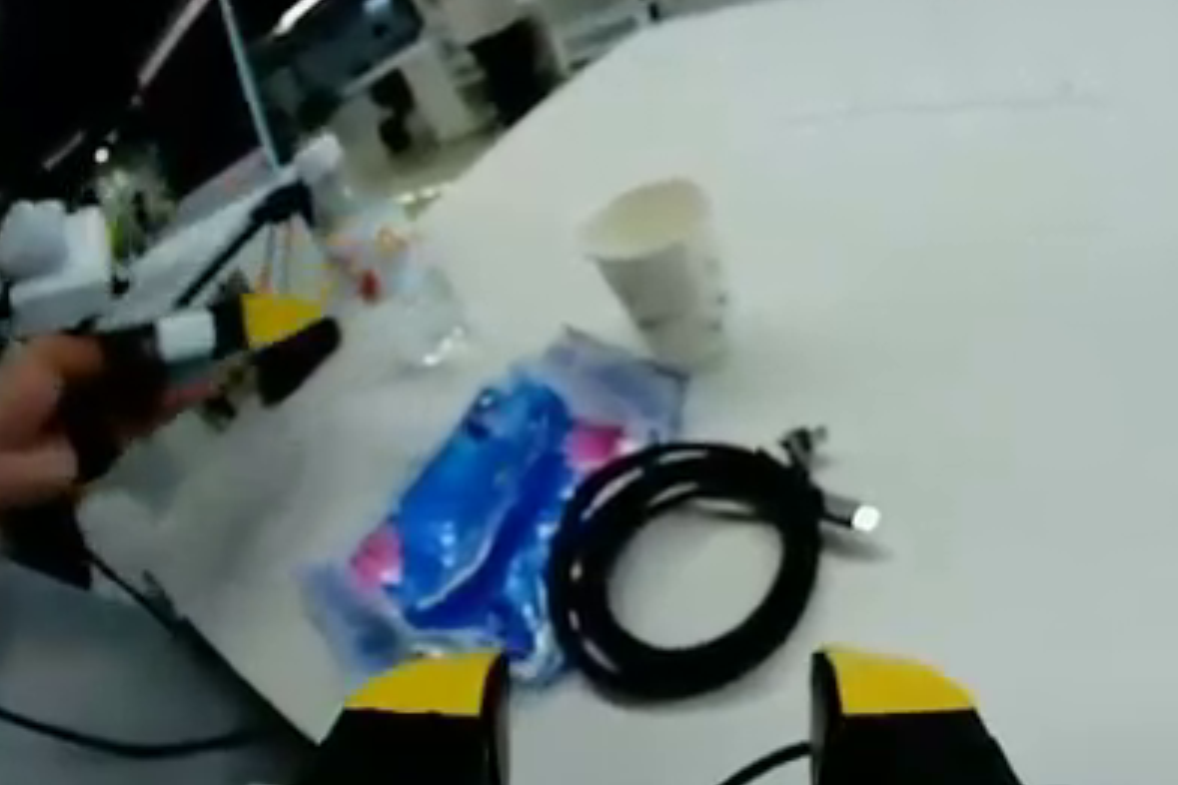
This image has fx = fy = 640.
1. Planning a pinch grasp on the cup @ (651, 238): how wide is it? I need it in inches. Reply in plain English.
Around 1.9 in across.
2. Which is further into the scene, the bottle @ (364, 232) or the blue packet @ (445, 576)? Reply in plain English.
The bottle sits farther back.
3. Guess the length of the cup @ (651, 238). I need it in inches. Reply in plain English.
About 3.9 in.
